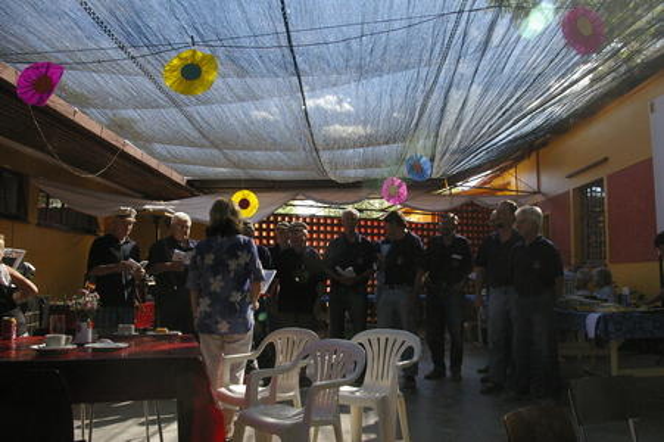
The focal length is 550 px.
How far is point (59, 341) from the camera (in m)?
2.414
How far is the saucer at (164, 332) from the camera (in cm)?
287.0
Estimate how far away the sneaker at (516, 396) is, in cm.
495.0
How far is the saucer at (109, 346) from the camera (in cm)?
246.8
